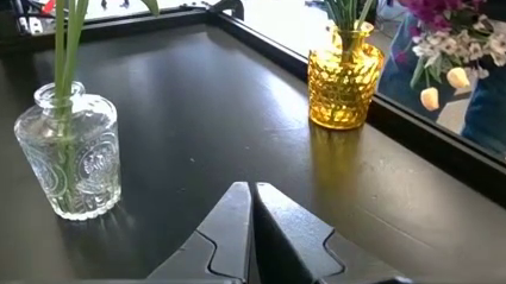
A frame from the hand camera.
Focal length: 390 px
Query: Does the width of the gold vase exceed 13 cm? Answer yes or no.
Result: no
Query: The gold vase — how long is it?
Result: ~9.7 cm
